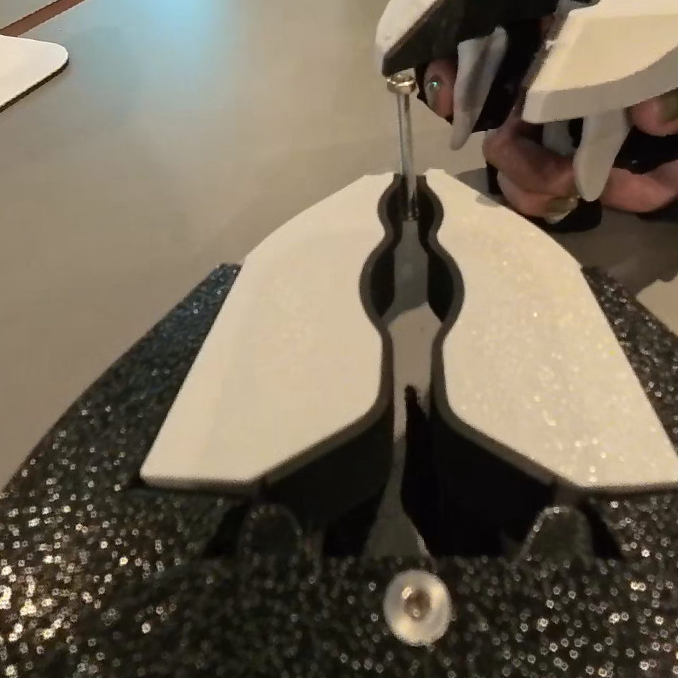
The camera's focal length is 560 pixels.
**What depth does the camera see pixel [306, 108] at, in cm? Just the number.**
30.0

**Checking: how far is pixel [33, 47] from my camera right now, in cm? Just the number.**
35.9

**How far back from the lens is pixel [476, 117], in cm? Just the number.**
16.6

